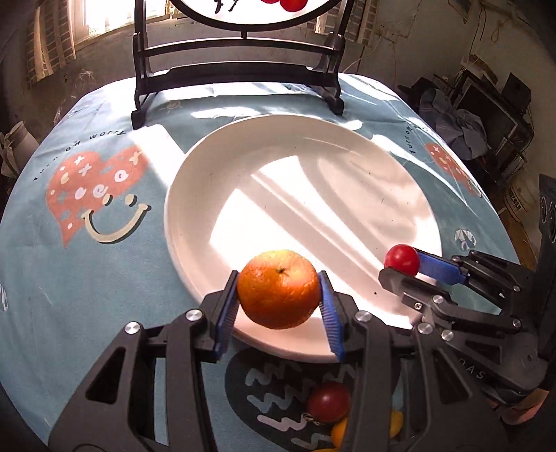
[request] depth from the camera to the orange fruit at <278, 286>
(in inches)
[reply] 3.8
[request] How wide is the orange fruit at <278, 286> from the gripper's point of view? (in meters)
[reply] 0.042
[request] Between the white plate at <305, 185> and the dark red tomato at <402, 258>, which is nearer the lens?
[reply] dark red tomato
